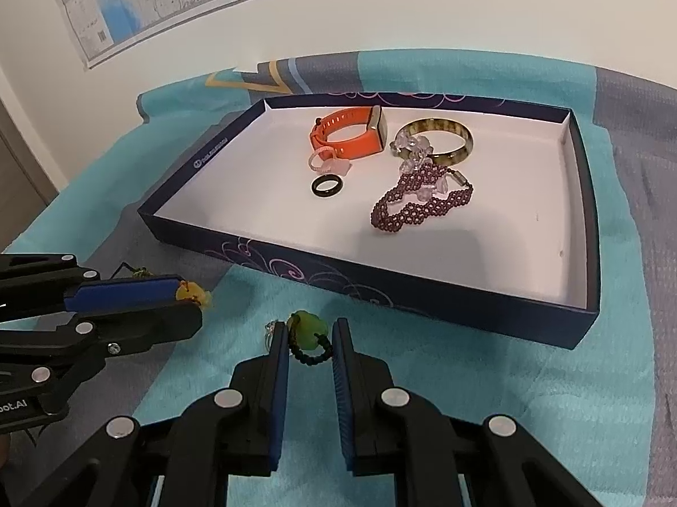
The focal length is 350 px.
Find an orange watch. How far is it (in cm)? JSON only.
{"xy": [370, 143], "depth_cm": 25.8}
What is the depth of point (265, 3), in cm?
35.1
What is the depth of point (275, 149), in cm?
31.6
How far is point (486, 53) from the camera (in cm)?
27.6
